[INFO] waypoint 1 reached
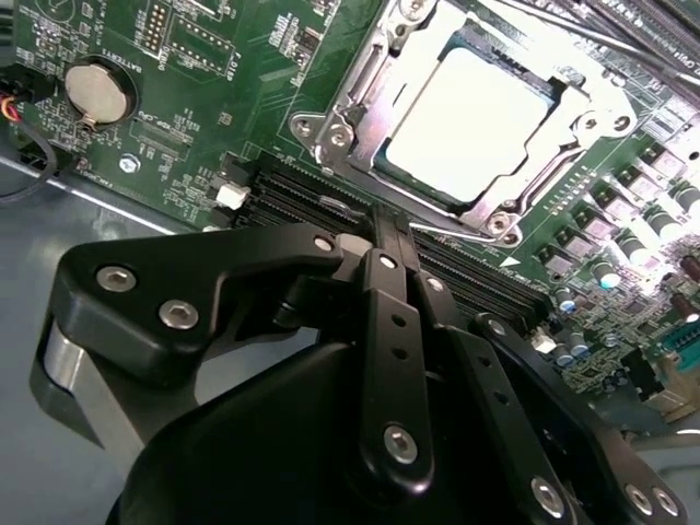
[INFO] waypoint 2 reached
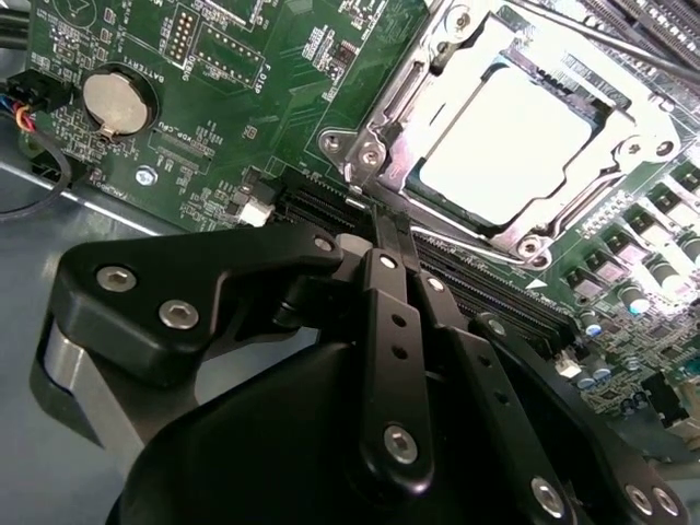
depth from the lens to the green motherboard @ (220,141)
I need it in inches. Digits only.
5.9
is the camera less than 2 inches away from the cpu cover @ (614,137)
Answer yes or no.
no
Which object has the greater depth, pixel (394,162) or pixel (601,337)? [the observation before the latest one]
pixel (601,337)
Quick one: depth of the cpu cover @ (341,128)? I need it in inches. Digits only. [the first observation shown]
5.8
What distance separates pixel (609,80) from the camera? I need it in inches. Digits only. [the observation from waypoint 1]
5.4
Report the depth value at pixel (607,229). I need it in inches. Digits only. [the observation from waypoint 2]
6.4
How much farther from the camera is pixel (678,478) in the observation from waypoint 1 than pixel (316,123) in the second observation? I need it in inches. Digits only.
1.1
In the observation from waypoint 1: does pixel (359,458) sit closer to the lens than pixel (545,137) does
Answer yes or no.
yes
